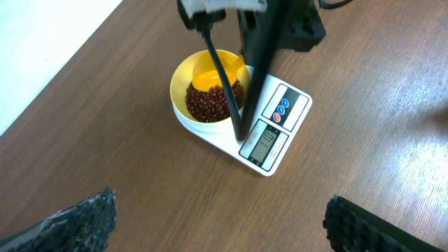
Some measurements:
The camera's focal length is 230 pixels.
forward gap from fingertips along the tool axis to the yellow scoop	267 mm
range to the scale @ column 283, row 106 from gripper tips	302 mm
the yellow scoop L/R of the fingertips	Left
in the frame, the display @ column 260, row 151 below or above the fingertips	Above
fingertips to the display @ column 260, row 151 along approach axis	231 mm
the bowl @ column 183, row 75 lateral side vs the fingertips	Left
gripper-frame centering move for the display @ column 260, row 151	Right by 57 mm; down by 119 mm
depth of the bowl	359 mm
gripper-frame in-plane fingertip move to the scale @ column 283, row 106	Right by 97 mm; down by 62 mm
